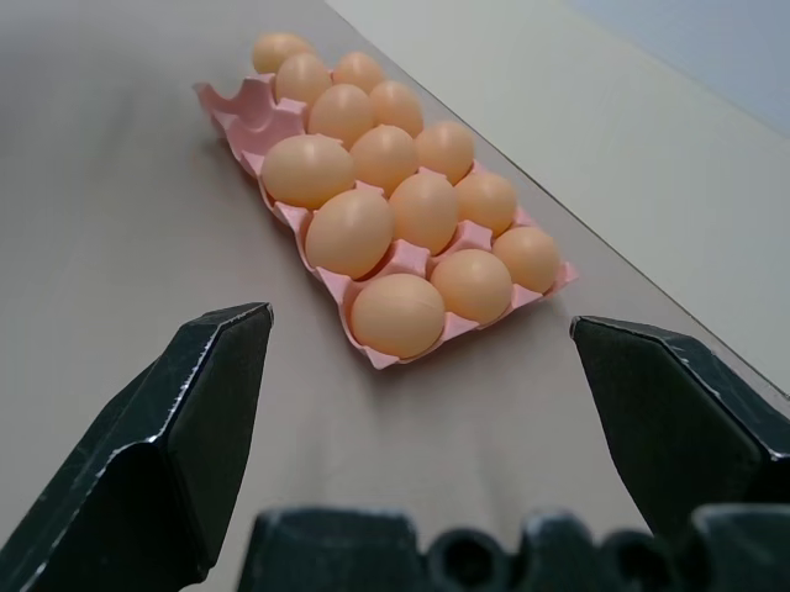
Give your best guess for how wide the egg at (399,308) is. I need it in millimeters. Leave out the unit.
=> 42
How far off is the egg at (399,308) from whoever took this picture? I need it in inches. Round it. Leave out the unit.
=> 8
